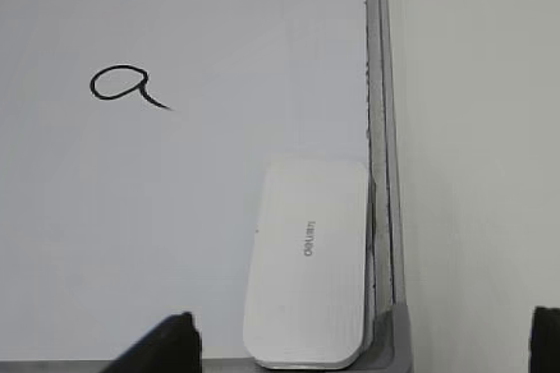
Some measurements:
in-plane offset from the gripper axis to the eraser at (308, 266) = left: 2.5 centimetres; down: 8.8 centimetres
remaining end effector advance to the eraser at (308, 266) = 19.7 centimetres
